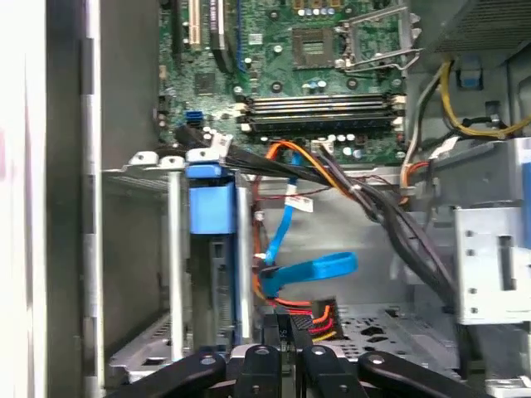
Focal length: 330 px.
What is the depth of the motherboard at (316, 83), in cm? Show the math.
Real size ≈ 24.4 cm
Opposite edges: (160, 83), (405, 83)
Apparent size = 405 − 160 = 245 px
Depth = focal length × real size ÷ apparent size = 330 × 24.4 ÷ 245 = 32.9 cm
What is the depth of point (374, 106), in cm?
31.2
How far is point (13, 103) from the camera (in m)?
0.36
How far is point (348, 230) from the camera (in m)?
0.34
